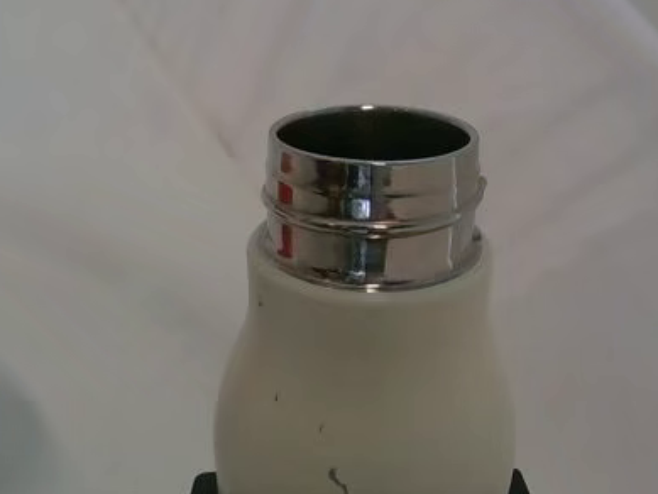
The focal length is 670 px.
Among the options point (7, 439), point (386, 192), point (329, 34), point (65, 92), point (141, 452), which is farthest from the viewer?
point (329, 34)

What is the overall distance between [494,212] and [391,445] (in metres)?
0.369

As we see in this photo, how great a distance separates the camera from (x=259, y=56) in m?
0.553

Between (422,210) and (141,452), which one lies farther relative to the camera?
(141,452)

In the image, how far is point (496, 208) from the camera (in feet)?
1.543

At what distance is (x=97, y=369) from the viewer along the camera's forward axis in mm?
325

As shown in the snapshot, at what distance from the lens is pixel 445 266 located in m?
0.120

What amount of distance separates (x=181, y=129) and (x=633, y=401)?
400 mm

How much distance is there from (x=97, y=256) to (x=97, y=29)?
26.8cm

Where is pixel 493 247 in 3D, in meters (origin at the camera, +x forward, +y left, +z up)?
(0.474, -0.117, -0.001)

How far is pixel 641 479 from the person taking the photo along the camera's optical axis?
1.459 feet

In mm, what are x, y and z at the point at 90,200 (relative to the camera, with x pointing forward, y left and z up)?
(410, 146, 28)

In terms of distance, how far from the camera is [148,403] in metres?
0.334

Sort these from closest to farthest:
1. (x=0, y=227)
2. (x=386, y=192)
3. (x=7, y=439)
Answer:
(x=386, y=192) < (x=7, y=439) < (x=0, y=227)

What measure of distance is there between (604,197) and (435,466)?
35.6cm

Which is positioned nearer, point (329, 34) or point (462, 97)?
point (462, 97)

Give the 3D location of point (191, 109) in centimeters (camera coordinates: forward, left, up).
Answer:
(59.2, 12.0, 12.1)

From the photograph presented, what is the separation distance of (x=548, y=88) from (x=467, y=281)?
1.181 ft

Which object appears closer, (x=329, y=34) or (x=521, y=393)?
(x=521, y=393)

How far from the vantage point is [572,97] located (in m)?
0.438

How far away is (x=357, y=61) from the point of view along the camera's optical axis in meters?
0.510

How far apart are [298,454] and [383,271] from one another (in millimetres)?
40

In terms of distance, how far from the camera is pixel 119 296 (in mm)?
371
